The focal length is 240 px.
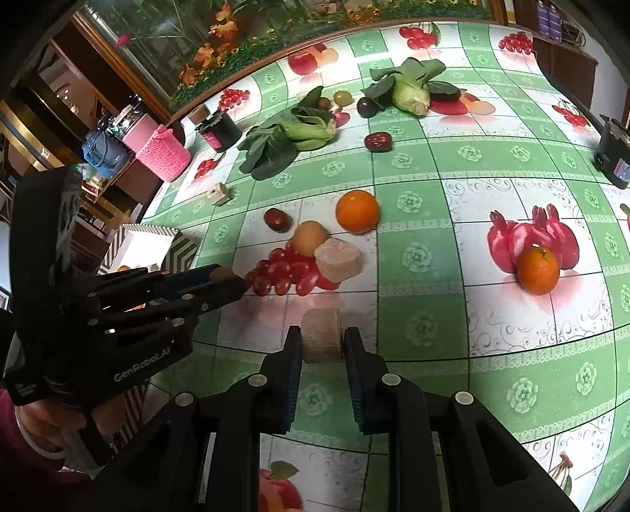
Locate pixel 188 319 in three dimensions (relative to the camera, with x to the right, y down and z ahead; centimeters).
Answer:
(-6.8, 3.3, 11.5)

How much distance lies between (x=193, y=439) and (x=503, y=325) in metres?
0.166

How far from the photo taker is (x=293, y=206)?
0.229 meters

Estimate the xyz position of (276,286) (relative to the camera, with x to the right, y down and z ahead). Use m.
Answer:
(-0.031, 0.024, 0.193)

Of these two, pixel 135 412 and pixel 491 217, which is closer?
pixel 491 217

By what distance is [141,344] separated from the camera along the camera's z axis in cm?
8.3

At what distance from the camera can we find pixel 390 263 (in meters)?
0.164

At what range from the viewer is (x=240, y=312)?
19.6cm

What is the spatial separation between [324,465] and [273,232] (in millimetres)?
194

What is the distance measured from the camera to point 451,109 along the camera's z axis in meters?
0.219

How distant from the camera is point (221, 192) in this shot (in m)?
0.264

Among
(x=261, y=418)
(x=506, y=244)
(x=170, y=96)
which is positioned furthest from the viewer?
(x=170, y=96)

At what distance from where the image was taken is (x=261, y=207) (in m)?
0.248

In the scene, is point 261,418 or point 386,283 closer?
point 261,418

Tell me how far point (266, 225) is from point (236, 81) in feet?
3.654

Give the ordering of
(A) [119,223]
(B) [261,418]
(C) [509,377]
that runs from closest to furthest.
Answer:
(B) [261,418] < (C) [509,377] < (A) [119,223]

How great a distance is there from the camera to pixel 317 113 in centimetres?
26.4

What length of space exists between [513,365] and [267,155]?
0.302m

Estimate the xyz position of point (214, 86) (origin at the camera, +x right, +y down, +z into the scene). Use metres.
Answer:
(-0.507, -0.857, 0.934)

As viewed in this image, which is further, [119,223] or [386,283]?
[119,223]

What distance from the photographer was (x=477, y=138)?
7.28 inches

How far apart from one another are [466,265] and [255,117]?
419 millimetres

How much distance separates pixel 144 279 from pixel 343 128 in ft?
0.854
